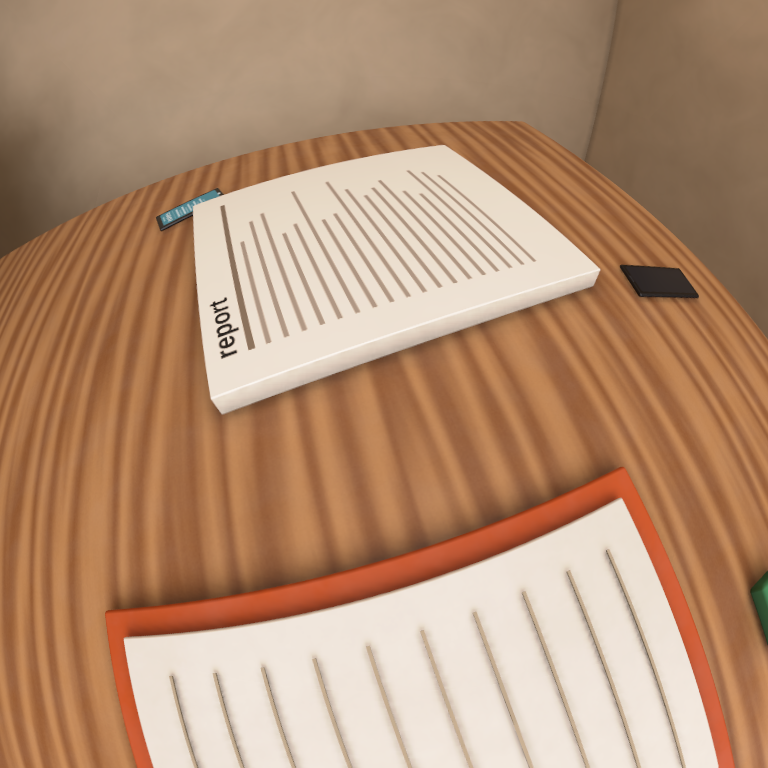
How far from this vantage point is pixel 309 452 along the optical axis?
39.5 cm

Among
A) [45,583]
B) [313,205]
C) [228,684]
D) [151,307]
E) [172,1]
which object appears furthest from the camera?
[172,1]

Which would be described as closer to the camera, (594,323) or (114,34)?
(594,323)

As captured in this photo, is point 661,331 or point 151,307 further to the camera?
point 151,307

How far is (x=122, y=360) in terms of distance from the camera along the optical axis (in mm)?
477

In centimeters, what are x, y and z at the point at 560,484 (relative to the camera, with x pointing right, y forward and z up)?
(18.0, 36.3, -10.3)

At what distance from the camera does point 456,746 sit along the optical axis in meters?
0.211

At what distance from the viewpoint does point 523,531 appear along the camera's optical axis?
32.3 cm

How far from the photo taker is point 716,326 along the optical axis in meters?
0.483

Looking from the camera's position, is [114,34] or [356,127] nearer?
[114,34]

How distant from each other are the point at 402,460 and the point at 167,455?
26.5 cm

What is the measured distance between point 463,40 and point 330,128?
85.8 cm

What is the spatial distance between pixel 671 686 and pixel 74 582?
618mm

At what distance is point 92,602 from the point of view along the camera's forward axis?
11.52 inches

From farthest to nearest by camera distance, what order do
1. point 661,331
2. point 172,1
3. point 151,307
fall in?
point 172,1, point 151,307, point 661,331

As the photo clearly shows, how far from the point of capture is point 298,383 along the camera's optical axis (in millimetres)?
436

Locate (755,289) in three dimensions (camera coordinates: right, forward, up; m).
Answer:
(1.853, 1.285, 0.471)

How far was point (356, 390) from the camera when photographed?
43.6cm

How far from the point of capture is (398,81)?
157.3 centimetres

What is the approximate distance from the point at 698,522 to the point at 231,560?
1.642 ft

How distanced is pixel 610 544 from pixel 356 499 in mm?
247

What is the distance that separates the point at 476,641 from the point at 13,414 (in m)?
0.710

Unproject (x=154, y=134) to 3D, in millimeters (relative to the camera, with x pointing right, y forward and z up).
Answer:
(-1117, 1404, 1214)
